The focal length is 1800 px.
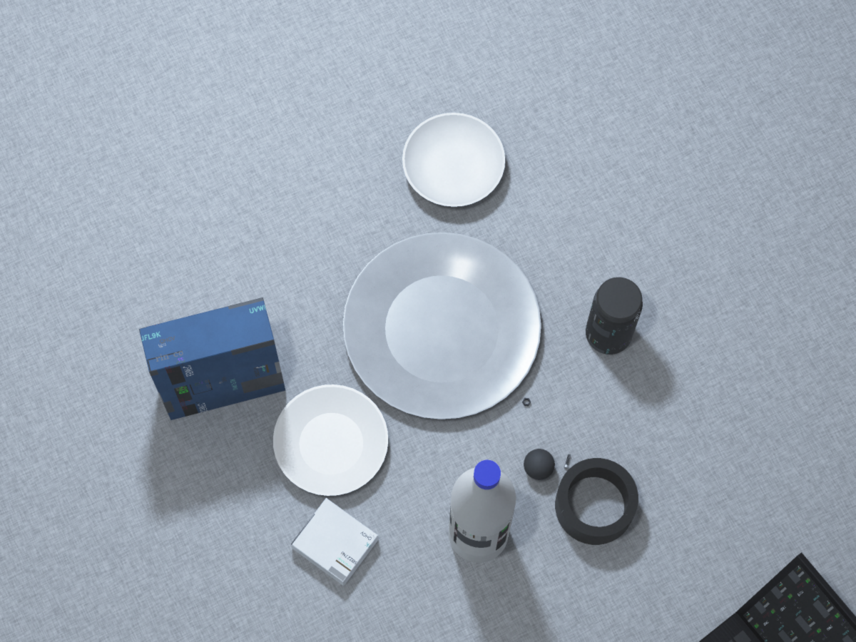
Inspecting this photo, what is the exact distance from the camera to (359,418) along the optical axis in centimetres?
232.3

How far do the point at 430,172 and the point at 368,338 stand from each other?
0.25m

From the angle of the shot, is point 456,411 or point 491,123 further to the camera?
point 491,123

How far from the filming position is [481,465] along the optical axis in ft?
6.57

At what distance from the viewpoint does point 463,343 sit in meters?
2.36

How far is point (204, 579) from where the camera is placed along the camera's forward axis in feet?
7.41

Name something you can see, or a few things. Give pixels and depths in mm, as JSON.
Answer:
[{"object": "bowl", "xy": [454, 159], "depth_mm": 2451}, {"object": "bottle", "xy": [481, 512], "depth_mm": 2070}]

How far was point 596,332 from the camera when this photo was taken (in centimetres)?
230.4

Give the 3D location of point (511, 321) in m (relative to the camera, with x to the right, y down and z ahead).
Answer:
(0.110, 0.000, 2.367)

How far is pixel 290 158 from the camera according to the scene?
8.053ft

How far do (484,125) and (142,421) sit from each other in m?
0.61

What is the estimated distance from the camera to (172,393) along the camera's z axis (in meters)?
2.23

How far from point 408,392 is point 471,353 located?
10.0 cm

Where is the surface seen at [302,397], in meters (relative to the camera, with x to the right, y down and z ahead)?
(-0.162, 0.099, 2.318)

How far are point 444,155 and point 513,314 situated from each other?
0.815 ft

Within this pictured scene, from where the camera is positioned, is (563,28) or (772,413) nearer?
(772,413)

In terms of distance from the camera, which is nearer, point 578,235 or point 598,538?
point 598,538

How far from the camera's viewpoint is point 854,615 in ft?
6.75
